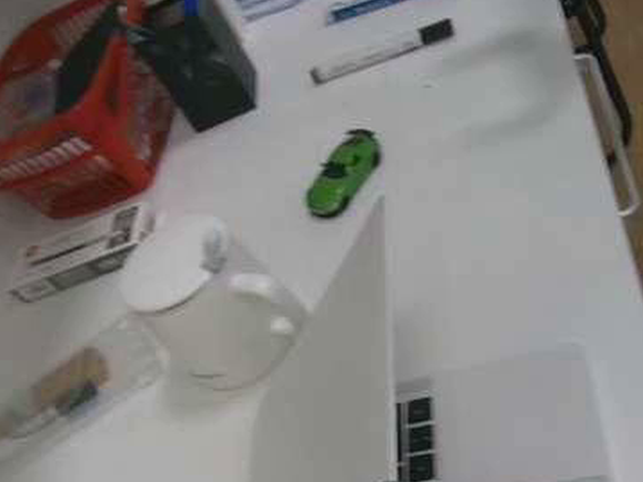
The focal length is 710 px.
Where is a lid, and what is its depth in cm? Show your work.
Pixel: (183, 251)
Endpoints: (128, 305), (219, 221)
Size in pixels = √((219 - 128)² + (305 - 221)²) = 124 px
Physical size ≈ 8.0 cm
Distance from the camera = focal length · physical size / size in pixels = 710 · 8.0 / 124 = 45.8 cm
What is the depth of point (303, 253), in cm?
56.7
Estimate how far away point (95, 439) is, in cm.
53.9
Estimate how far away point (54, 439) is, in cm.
55.0
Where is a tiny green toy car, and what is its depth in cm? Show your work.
Pixel: (353, 160)
Endpoints: (313, 214), (373, 134)
Size in pixels = √((373 - 313)² + (214 - 134)²) = 100 px
Physical size ≈ 8.5 cm
Distance from the camera = focal length · physical size / size in pixels = 710 · 8.5 / 100 = 60.4 cm
